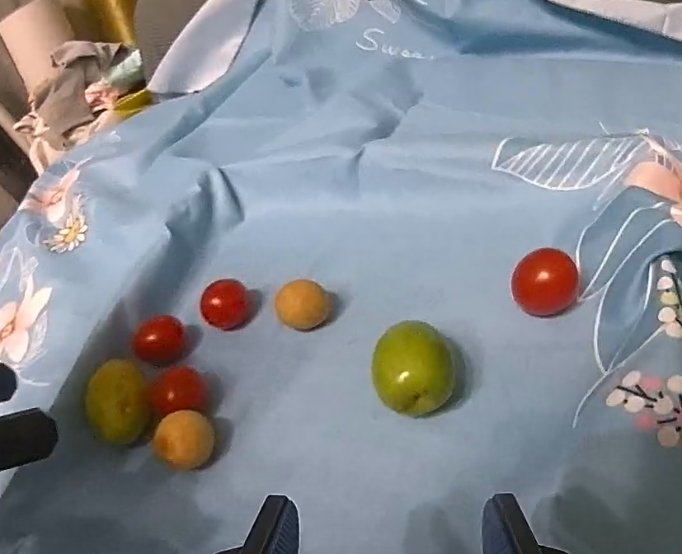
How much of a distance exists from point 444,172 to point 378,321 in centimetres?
10.7

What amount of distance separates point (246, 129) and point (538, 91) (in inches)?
10.29

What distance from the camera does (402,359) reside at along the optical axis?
192mm

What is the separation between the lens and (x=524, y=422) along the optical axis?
0.183 metres

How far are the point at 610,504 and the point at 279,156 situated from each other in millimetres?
289

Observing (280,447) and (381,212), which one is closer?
(280,447)

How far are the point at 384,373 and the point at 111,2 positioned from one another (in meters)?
1.232

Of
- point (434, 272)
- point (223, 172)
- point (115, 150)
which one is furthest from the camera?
point (115, 150)

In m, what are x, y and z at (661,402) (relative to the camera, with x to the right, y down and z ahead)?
(0.107, 0.038, 0.141)

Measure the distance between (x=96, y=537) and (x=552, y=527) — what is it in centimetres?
19.5

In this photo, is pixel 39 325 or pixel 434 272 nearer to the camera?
pixel 434 272

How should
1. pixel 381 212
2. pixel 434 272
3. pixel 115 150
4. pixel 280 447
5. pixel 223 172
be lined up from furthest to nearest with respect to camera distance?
pixel 115 150, pixel 223 172, pixel 381 212, pixel 434 272, pixel 280 447

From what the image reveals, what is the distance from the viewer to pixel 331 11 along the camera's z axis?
531 millimetres

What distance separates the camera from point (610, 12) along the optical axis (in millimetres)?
415

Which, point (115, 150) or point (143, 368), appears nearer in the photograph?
point (143, 368)

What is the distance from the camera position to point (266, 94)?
1.668ft

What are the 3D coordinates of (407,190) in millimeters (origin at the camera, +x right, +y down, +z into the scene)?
(39, -53, 304)

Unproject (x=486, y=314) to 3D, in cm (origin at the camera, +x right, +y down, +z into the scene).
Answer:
(6.8, 1.7, 23.1)

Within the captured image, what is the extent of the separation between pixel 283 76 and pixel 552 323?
0.408 m

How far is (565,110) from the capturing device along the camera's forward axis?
358 mm

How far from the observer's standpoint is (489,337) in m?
0.221

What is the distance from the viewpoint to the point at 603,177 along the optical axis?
256 millimetres

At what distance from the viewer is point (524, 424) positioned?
182 mm
